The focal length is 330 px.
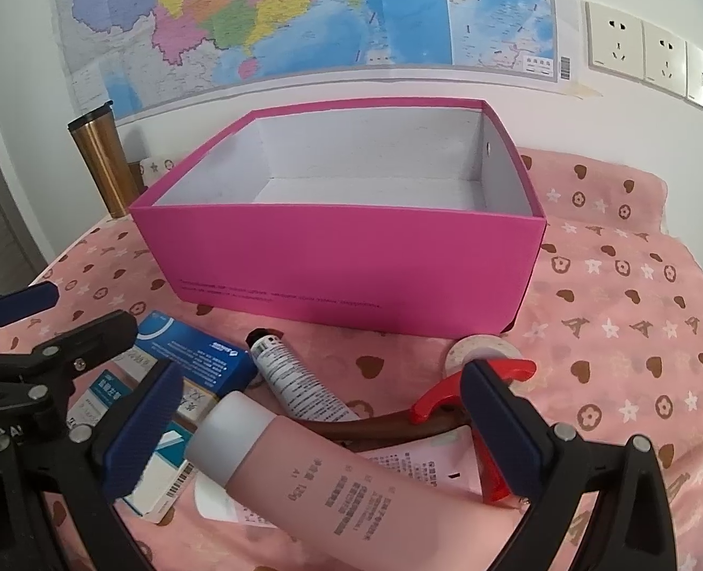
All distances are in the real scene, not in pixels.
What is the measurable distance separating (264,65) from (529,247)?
405 millimetres

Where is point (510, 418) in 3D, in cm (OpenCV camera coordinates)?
(4.5, 3.7, 7.9)

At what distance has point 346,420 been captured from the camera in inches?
7.15

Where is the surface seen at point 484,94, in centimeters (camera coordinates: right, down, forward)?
(16.5, -22.3, 32.2)

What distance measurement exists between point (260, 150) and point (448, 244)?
1.070 feet

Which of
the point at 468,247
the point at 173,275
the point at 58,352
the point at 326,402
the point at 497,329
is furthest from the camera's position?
the point at 173,275

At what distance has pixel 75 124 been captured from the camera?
1.074 ft

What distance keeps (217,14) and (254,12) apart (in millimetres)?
63

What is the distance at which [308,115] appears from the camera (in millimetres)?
362

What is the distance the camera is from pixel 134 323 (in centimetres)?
12.4

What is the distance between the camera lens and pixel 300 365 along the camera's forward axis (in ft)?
0.680

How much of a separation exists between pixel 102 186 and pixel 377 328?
50.1 cm

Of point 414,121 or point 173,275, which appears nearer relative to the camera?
point 173,275

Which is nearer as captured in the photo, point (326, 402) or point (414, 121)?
point (326, 402)

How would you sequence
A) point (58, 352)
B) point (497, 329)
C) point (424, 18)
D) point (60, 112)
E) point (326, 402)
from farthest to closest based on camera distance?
point (60, 112)
point (424, 18)
point (497, 329)
point (326, 402)
point (58, 352)

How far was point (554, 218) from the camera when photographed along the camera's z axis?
32.8 cm

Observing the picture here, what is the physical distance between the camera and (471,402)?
0.101 m

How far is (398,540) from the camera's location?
0.102 meters

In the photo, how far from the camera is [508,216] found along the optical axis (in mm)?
150

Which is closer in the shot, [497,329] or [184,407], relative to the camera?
[184,407]

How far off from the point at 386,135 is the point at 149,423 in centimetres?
37.3

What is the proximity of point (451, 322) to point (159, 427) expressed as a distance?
0.606ft

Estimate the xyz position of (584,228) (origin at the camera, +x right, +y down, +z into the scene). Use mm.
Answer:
(268, -59, 305)
